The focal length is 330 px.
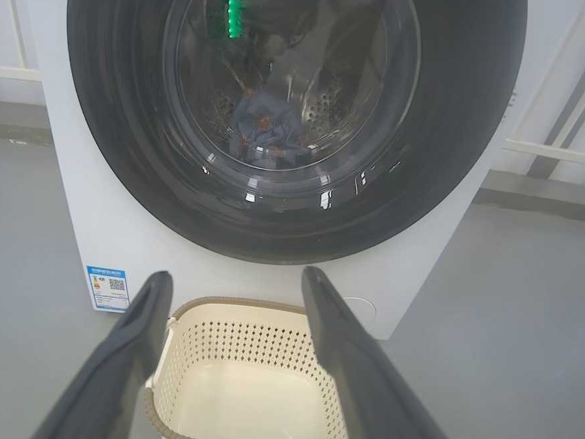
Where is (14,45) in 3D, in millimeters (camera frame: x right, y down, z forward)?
(-871, -554, 892)

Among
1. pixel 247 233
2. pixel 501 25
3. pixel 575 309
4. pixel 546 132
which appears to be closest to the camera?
pixel 501 25

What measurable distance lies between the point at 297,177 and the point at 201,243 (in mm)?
163

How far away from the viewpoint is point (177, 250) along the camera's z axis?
50.1 centimetres

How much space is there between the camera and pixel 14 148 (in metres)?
1.006

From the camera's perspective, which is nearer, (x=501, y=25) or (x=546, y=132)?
(x=501, y=25)

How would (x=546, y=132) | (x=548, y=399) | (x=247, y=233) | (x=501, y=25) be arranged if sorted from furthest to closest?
(x=546, y=132) → (x=548, y=399) → (x=247, y=233) → (x=501, y=25)

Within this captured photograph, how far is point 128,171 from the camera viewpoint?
1.284 feet

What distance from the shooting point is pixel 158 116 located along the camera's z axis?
1.252ft

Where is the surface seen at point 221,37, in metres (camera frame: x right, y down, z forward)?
(-0.082, -0.215, 0.374)

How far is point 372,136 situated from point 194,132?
23.1cm

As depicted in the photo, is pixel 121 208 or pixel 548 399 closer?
pixel 121 208

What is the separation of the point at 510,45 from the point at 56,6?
477mm

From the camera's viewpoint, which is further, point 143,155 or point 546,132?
point 546,132

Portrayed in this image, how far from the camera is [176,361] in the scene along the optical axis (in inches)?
18.87

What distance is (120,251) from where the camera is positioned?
49.6cm

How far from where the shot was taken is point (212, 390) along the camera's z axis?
20.70 inches

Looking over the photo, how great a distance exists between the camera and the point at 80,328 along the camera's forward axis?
54.7cm

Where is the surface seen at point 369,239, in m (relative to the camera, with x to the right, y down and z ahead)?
(0.105, 0.028, 0.464)

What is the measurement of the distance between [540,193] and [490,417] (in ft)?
3.515

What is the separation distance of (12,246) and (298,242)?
688 millimetres

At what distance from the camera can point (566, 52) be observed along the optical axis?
1.146 m

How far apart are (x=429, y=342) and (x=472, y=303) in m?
0.209
